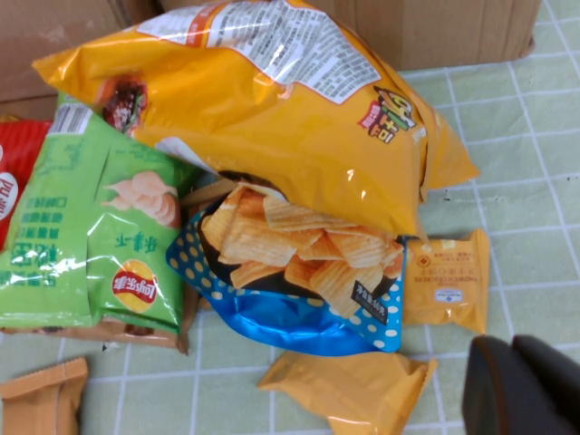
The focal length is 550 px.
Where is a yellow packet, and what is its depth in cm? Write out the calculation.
Position in the image: (448, 271)
Edge pixels: (405, 277), (488, 281)
Apparent size = sqrt((488 - 405)**2 + (281 - 277)**2) = 83 px
Real size ~ 4.7 cm
Distance = focal length * real size / apparent size = 550 * 4.7 / 83 = 31.1 cm
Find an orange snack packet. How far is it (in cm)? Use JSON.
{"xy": [41, 401], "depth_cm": 32.6}
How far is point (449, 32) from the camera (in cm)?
41.7
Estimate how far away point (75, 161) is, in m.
0.347
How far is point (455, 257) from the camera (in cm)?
32.5
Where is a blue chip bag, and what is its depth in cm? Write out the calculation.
Position in the image: (301, 280)
Edge pixels: (175, 239), (402, 314)
Apparent size = sqrt((402 - 175)**2 + (314 - 239)**2) = 239 px
Real size ~ 13.2 cm
Distance = focal length * real size / apparent size = 550 * 13.2 / 239 = 30.4 cm
